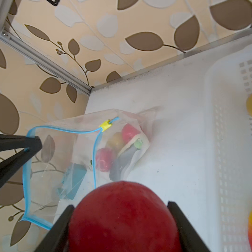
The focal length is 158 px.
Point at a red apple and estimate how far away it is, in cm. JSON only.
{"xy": [124, 229], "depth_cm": 6.6}
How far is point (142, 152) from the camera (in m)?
0.426
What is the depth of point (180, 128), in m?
0.395
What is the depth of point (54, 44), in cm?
60.2
